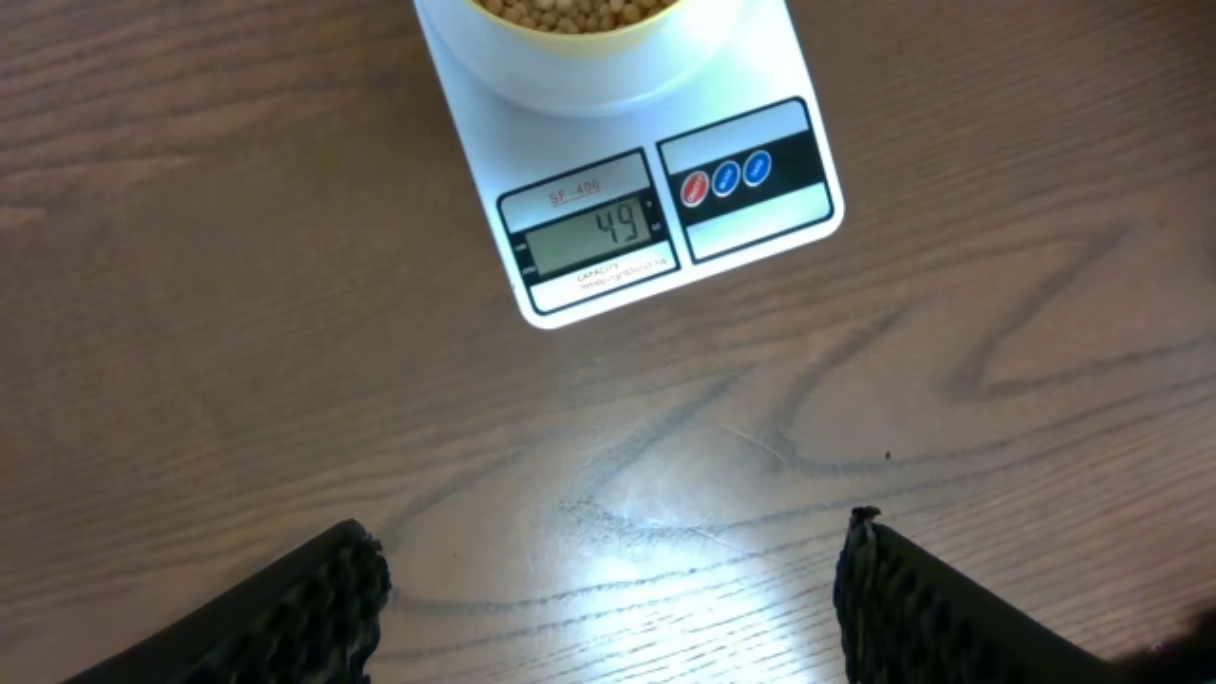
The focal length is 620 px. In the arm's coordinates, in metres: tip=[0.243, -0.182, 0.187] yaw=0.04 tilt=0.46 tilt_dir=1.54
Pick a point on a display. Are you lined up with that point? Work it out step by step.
Display: at (593, 232)
Spot straight below the gripper: (596, 415)
Error right in the picture ≈ -0.003 m
Error up in the picture ≈ 0.082 m
Picture right, in the arm's axes = (cos(yaw), sin(yaw)) = (cos(0.04), sin(0.04)) = (0.999, 0.040)
Picture up, in the arm's axes = (-sin(yaw), cos(yaw)) = (-0.040, 0.999)
Move = error right · picture right + error up · picture up = -0.003 · (0.999, 0.040) + 0.082 · (-0.040, 0.999) = (-0.006, 0.082) m
Goal = tip + move = (0.243, -0.182) + (-0.006, 0.082) = (0.237, -0.100) m
Distance to move = √((-0.006)² + 0.082²) = 0.082 m
Lined up (within 0.02 m)? 0.082 ≥ 0.02, so no
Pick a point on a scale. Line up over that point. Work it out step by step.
Scale: at (654, 209)
Spot straight below the gripper: (596, 415)
Error right in the picture ≈ 0.024 m
Error up in the picture ≈ 0.092 m
Picture right, in the arm's axes = (cos(yaw), sin(yaw)) = (cos(0.04), sin(0.04)) = (0.999, 0.040)
Picture up, in the arm's axes = (-sin(yaw), cos(yaw)) = (-0.040, 0.999)
Move = error right · picture right + error up · picture up = 0.024 · (0.999, 0.040) + 0.092 · (-0.040, 0.999) = (0.020, 0.093) m
Goal = tip + move = (0.243, -0.182) + (0.020, 0.093) = (0.263, -0.089) m
Distance to move = √(0.020² + 0.093²) = 0.095 m
Lined up before the move (within 0.02 m)? 0.095 ≥ 0.02, so no
